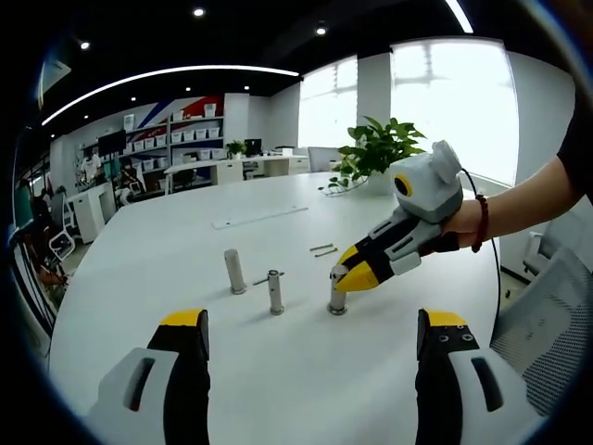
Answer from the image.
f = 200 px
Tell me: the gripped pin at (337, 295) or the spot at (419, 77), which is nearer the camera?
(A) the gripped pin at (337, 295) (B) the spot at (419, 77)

A

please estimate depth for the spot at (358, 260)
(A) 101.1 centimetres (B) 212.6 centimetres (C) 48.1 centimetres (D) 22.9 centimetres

D

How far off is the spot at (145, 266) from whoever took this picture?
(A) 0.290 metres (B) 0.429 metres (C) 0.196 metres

A

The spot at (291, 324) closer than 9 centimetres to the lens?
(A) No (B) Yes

A

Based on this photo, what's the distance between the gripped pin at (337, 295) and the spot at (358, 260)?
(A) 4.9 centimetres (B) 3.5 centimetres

A

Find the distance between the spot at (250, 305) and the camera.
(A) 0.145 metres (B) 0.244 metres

B

